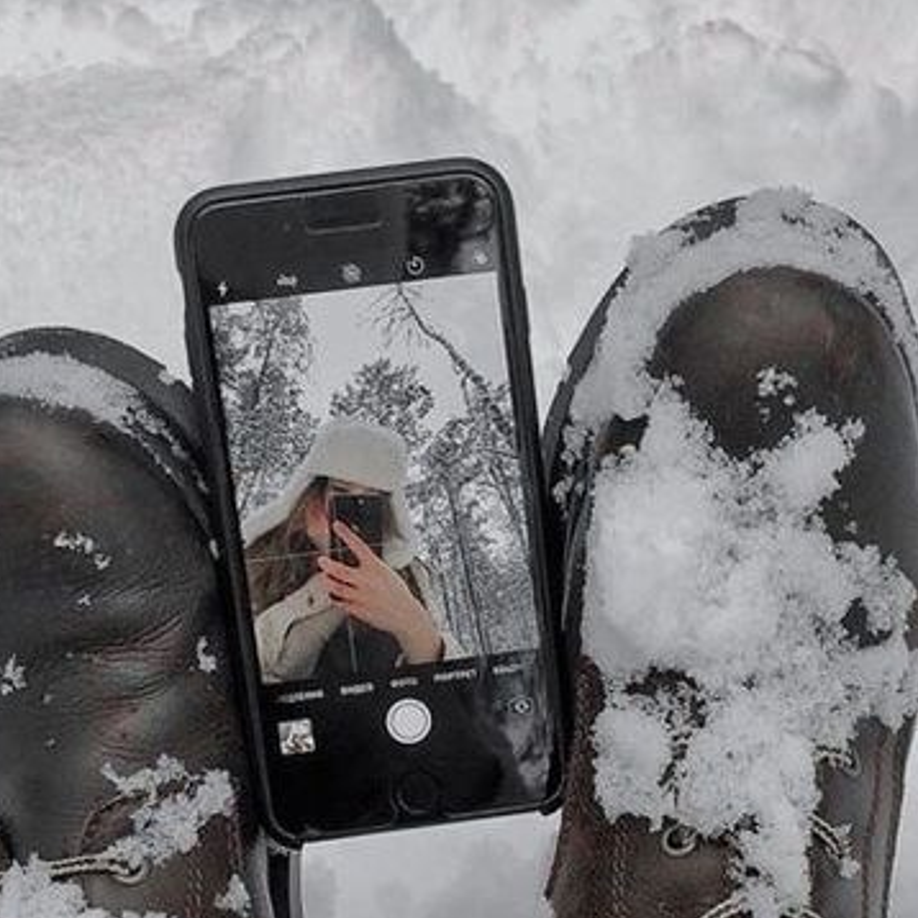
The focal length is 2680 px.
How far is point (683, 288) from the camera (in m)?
0.596
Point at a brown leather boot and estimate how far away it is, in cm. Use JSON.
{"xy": [116, 839], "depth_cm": 59.6}
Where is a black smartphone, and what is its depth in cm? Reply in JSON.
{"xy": [391, 457], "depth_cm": 59.7}
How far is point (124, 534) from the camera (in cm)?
60.1
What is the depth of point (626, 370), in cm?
60.3
